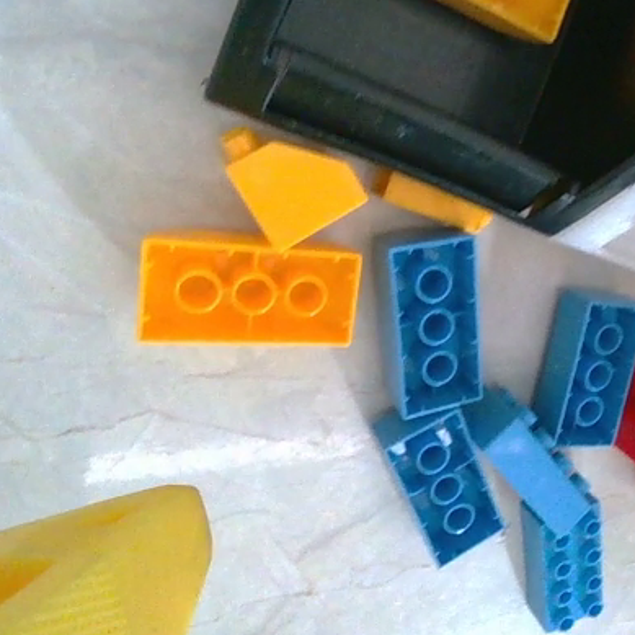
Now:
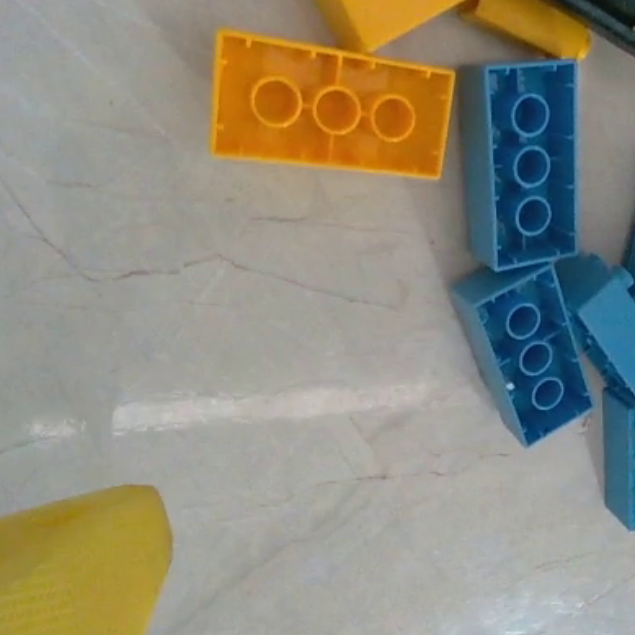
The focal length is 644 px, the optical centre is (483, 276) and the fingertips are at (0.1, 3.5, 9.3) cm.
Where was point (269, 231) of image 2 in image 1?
[197, 386]
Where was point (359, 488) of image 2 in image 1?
[286, 605]
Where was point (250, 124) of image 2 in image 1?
[174, 313]
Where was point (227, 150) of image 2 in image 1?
[153, 337]
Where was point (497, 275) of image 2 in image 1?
[405, 422]
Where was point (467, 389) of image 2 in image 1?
[388, 510]
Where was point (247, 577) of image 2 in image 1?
out of view
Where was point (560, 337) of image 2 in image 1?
[470, 468]
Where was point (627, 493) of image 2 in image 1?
[543, 599]
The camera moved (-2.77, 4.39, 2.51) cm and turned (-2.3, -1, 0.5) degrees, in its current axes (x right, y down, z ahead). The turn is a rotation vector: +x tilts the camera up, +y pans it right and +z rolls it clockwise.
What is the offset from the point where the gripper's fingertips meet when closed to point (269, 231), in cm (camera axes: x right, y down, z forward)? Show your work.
Match in image 1: (197, 386)
Lens distortion: small
With the camera's turn undone = (197, 386) rotated by (2.3, 1, -0.5) degrees = (213, 361)
Parallax in y = 361 - 231 = 130 px
Pixels from centre = 361 - 276 = 85 px
Depth = (focal length × move down - pixels from centre × move ahead) / parallax = (644 × 4.39 - 85 × 2.51) / 130 = (2827.16 - 213.35) / 130 = 2613.81 / 130 = 20.1 cm
Right of the camera = (x - centre x) × depth / focal length = (269 - 483) × 20.1 / 644 = -6.7 cm
Down from the camera = (y - centre y) × depth / focal length = (231 - 276) × 20.1 / 644 = -1.4 cm
From the fingertips = (right, down, depth) - fingertips = (-6.7, -1.4, 20.1) - (0.1, 3.5, 9.3) = (-6.8, -4.9, 10.8) cm
Is that point where the fingertips would close? no
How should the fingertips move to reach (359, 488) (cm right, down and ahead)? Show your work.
Match in image 1: (286, 605)
Lens distortion: small
With the camera's turn undone = (286, 605) rotated by (2.3, 1, -0.5) degrees = (305, 573)
Parallax in y = 573 - 488 = 85 px
Pixels from centre = 573 - 276 = 297 px
Depth = (focal length × move down - pixels from centre × move ahead) / parallax = (644 × 4.39 - 297 × 2.51) / 85 = (2827.16 - 745.47) / 85 = 2081.69 / 85 = 24.5 cm
Right of the camera = (x - centre x) × depth / focal length = (359 - 483) × 24.5 / 644 = -4.7 cm
Down from the camera = (y - centre y) × depth / focal length = (488 - 276) × 24.5 / 644 = 8.1 cm
From the fingertips = (right, down, depth) - fingertips = (-4.7, 8.1, 24.5) - (0.1, 3.5, 9.3) = (-4.8, 4.6, 15.2) cm
Is that point where the fingertips would close? no
